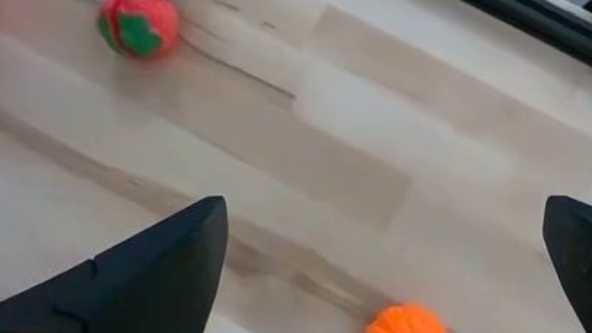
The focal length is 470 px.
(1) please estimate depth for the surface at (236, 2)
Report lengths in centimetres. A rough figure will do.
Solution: 34 centimetres
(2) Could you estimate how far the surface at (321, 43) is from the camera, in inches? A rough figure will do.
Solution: 13 inches
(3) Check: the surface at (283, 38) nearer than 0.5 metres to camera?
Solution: yes
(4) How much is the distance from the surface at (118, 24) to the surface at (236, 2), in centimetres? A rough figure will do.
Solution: 8 centimetres
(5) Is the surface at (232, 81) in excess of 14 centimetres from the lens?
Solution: yes
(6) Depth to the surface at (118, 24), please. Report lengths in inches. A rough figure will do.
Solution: 12 inches
